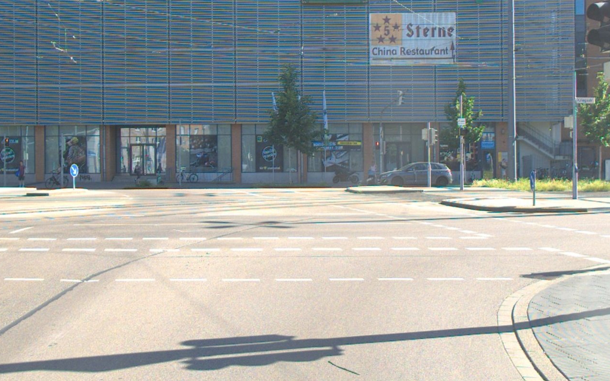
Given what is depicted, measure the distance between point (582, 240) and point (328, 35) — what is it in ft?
160

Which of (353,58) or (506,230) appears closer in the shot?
(506,230)

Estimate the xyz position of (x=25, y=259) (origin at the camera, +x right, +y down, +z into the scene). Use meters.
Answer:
(-4.16, 0.97, 11.44)

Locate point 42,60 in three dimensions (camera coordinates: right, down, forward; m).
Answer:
(-21.27, -10.07, 61.92)

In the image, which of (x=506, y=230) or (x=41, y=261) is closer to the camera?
(x=41, y=261)

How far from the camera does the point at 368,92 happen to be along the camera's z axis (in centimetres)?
6243

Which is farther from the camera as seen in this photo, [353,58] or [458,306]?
[353,58]

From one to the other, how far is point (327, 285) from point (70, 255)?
450cm

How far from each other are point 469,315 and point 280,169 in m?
55.2

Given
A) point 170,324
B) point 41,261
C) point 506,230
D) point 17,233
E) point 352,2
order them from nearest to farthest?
point 170,324 → point 41,261 → point 17,233 → point 506,230 → point 352,2

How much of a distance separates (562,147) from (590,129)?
10388mm

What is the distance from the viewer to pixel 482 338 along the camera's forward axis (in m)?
7.04

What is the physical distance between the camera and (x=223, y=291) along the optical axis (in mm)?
9124

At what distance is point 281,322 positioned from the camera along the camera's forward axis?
768 cm

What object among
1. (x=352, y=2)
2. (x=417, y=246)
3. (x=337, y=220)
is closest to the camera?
(x=417, y=246)

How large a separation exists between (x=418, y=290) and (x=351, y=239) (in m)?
5.22

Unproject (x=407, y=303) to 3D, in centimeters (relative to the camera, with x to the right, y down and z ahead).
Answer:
(113, 119, 861)

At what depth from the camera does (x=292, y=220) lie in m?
19.2

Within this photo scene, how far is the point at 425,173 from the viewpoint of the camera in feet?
148

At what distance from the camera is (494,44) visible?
62.5m

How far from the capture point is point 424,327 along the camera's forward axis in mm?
7481

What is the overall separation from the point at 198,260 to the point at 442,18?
177 ft

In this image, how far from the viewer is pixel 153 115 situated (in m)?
62.3
